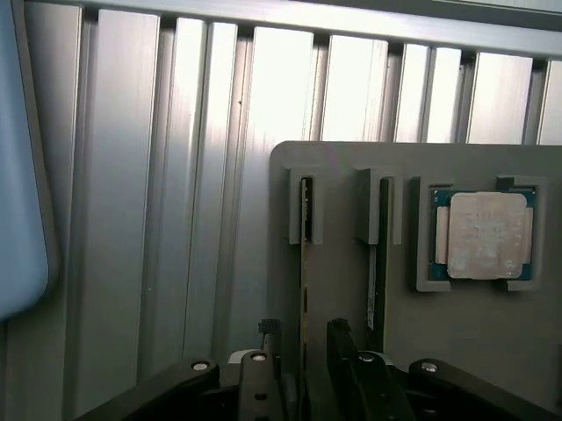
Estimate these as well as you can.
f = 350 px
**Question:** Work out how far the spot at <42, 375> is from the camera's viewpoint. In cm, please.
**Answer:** 18.7 centimeters

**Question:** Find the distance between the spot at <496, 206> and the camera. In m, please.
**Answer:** 0.168 meters

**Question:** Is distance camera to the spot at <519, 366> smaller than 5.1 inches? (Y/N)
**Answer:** N

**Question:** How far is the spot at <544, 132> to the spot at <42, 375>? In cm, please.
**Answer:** 30.5 centimeters

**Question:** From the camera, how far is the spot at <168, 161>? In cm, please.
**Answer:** 18.3 centimeters

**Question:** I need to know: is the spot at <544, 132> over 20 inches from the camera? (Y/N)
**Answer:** N

